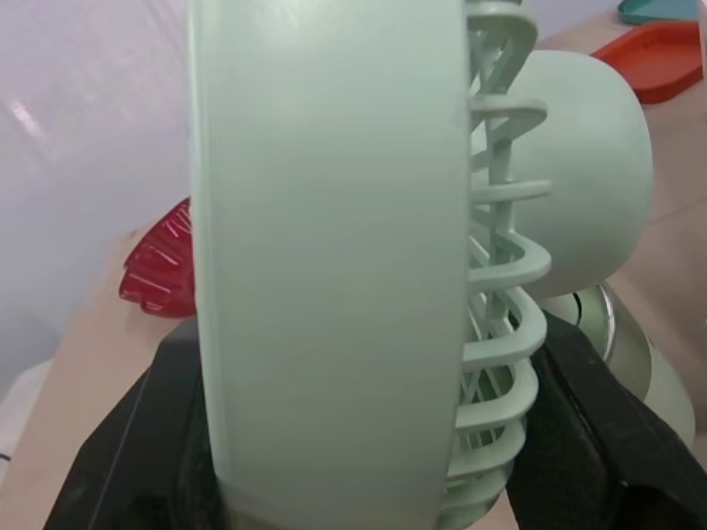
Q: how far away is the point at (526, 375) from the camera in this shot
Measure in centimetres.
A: Approximately 6.8 cm
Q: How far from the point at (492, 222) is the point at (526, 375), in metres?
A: Approximately 0.019 m
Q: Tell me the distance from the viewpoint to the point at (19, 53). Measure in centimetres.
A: Approximately 75.1 cm
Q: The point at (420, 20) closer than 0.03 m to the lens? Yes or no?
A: No
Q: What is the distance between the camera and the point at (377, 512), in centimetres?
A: Approximately 6.3 cm
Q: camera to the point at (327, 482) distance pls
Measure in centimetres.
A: Approximately 6.0 cm
